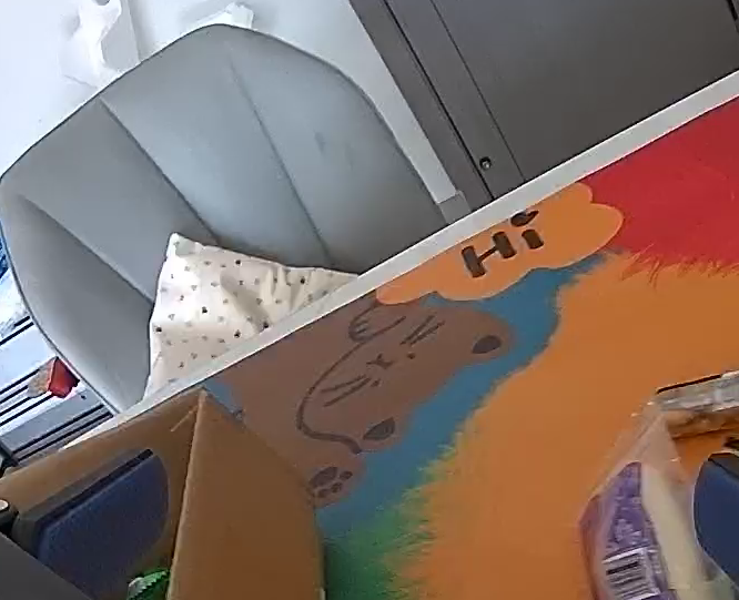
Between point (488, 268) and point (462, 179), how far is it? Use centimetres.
160.1

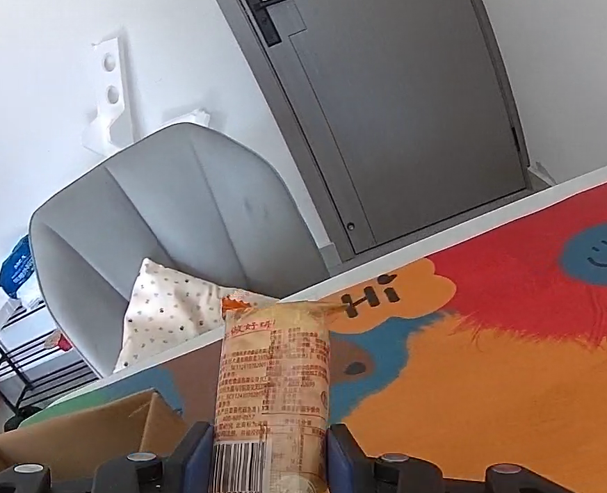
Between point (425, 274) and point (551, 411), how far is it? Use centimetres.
20.2

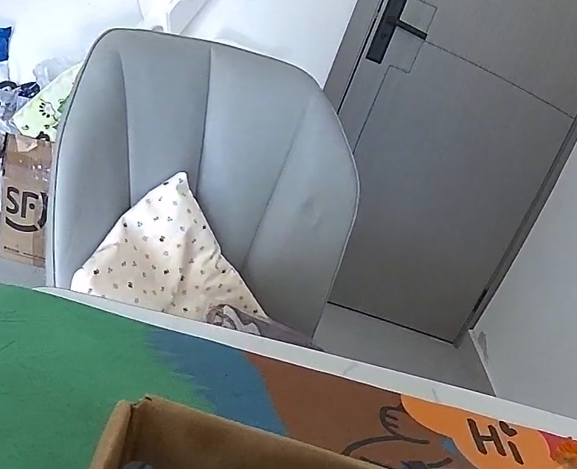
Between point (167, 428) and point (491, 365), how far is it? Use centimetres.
188.4

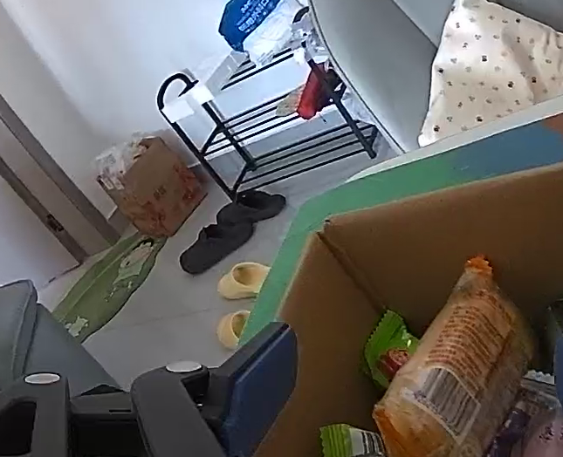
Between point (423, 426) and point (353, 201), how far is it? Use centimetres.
31.8

